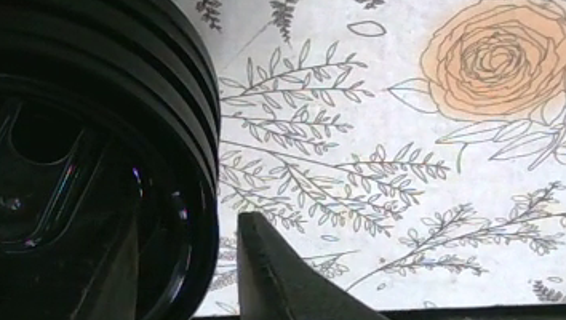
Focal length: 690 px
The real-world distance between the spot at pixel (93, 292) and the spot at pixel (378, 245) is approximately 155 millimeters.
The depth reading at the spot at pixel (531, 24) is 174 millimeters.
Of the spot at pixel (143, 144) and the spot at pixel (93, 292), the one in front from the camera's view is the spot at pixel (93, 292).
